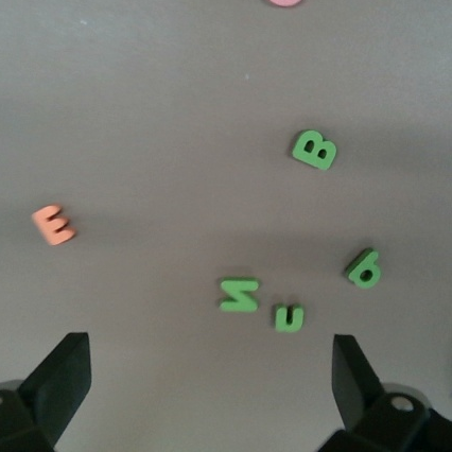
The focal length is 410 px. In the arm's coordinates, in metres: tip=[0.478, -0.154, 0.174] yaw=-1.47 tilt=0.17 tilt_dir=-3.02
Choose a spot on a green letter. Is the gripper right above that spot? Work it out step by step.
Green letter: at (312, 150)
Where the gripper would land: (223, 221)
Offset right in the picture ≈ 0.071 m
Offset up in the picture ≈ 0.059 m
Picture right, in the arm's axes = (cos(yaw), sin(yaw)) = (cos(-1.47), sin(-1.47)) = (0.101, -0.995)
Picture up, in the arm's axes = (-sin(yaw), cos(yaw)) = (0.995, 0.101)
Move = offset right · picture right + offset up · picture up = 0.071 · (0.101, -0.995) + 0.059 · (0.995, 0.101) = (0.066, -0.065) m
Target = tip + move = (0.478, -0.154) + (0.066, -0.065) = (0.544, -0.219) m
Length of the move = √(0.066² + (-0.065)²) = 0.093 m
Lined up (within 0.02 m)? 0.093 ≥ 0.02, so no
